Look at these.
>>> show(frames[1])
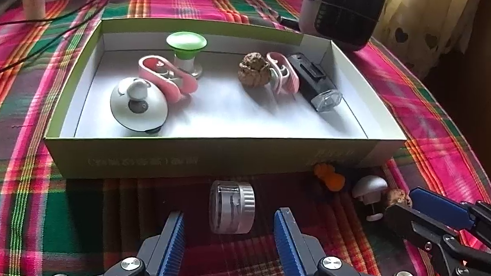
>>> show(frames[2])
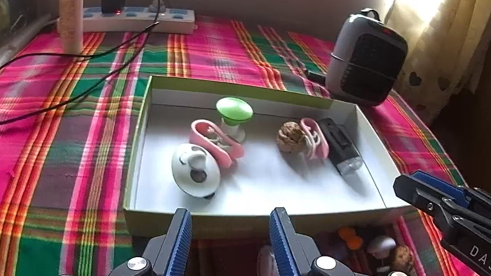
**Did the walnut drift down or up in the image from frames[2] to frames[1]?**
Up.

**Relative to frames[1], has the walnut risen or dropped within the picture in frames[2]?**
Dropped.

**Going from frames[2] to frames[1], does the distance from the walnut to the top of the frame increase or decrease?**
Decrease.

